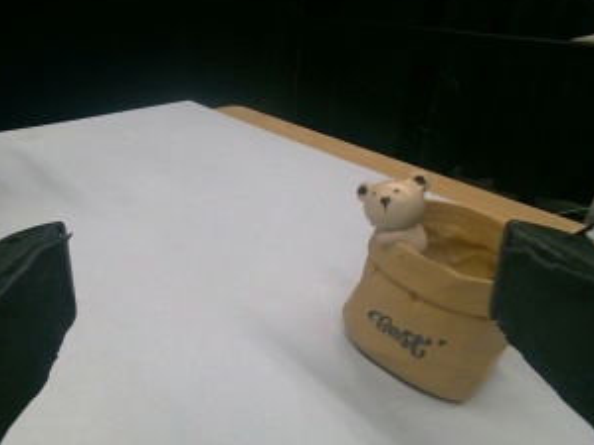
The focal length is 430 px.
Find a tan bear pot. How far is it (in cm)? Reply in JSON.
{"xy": [420, 327], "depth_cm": 20.5}
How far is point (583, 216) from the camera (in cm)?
171.0
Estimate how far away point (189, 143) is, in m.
0.557
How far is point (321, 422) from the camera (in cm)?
20.7
